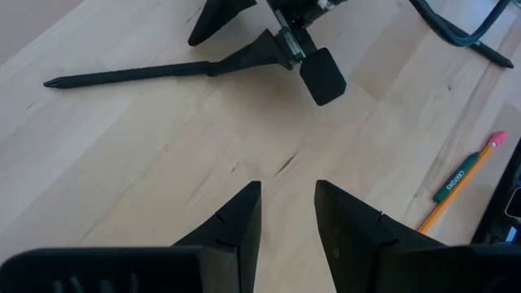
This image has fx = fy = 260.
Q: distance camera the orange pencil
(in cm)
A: It's 32.7 centimetres away.
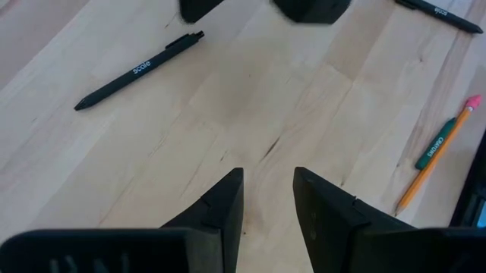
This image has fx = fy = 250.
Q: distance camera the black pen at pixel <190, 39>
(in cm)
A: It's 25.7 centimetres away.
